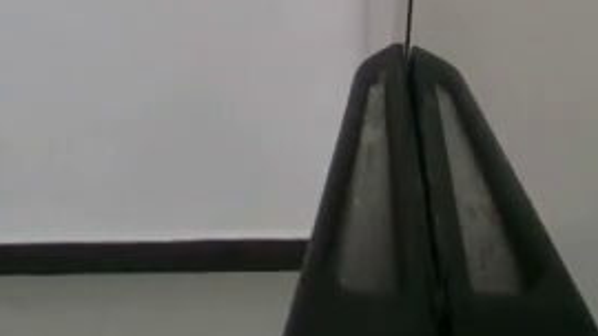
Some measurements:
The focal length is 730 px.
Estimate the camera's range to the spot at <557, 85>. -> 45.2 centimetres.
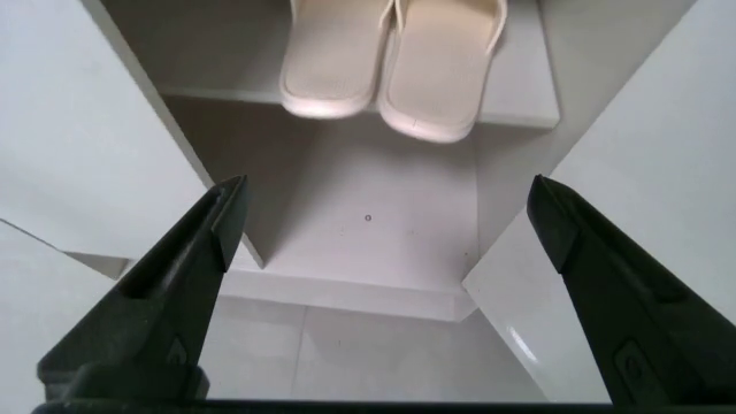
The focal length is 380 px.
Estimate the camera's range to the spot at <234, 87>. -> 26.2 centimetres.
